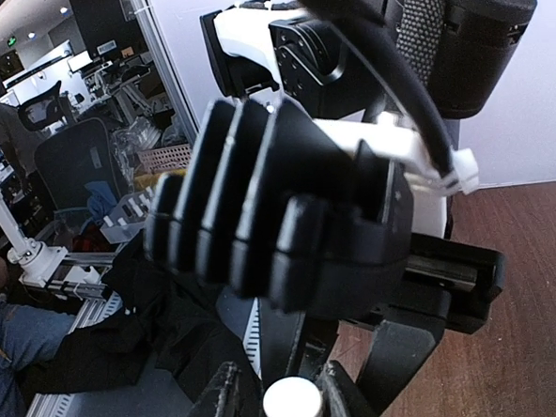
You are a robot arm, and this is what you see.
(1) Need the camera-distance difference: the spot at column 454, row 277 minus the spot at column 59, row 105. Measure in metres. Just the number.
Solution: -1.011
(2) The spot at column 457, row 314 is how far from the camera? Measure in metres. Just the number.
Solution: 0.102
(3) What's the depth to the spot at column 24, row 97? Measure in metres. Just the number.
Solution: 2.497
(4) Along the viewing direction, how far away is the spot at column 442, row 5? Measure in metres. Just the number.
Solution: 0.083
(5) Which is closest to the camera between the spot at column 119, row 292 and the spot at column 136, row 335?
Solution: spot at column 136, row 335
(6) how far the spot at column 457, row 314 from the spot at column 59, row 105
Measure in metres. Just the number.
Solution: 1.501
